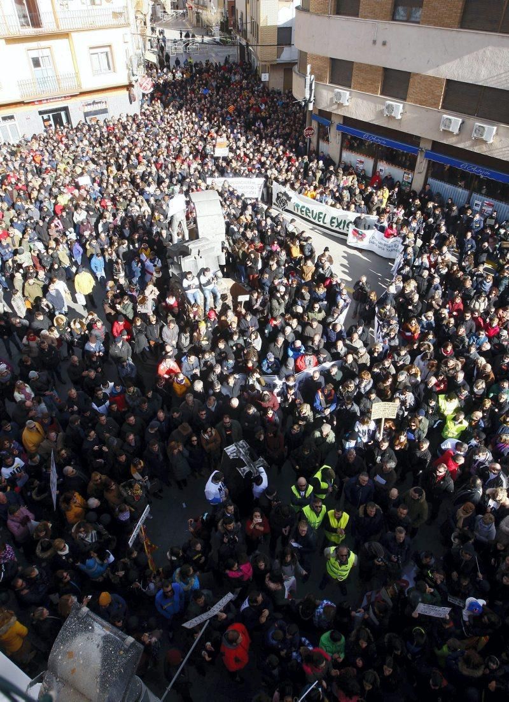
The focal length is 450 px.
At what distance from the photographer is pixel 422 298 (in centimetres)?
1119

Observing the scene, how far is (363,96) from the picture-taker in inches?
762

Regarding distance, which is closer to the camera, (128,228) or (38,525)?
(38,525)

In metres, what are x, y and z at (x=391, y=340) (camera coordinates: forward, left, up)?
(9.28, -2.80, 0.22)

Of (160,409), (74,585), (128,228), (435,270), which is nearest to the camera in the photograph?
(74,585)

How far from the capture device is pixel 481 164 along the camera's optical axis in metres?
16.3

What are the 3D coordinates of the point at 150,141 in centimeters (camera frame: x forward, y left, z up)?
(2148, 491, 989)

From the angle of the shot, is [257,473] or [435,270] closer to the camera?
[257,473]

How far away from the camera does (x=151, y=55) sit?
155ft

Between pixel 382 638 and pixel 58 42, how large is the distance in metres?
33.4

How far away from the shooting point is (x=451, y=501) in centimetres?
758

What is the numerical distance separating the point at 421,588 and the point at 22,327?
31.8ft

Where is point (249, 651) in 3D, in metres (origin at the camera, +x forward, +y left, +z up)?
(6.11, 0.06, -4.03)

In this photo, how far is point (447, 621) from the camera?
514 cm

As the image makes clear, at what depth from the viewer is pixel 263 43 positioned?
33469 mm

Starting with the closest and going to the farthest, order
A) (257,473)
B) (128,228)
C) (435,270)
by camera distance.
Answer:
(257,473), (435,270), (128,228)

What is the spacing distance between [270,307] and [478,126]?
35.7 feet

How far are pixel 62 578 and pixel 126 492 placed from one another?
140 cm

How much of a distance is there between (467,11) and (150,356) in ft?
49.2

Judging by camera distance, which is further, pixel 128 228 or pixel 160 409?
pixel 128 228

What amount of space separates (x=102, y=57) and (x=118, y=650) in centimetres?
3425

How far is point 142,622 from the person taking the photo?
588 centimetres

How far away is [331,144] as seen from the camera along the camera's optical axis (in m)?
22.5
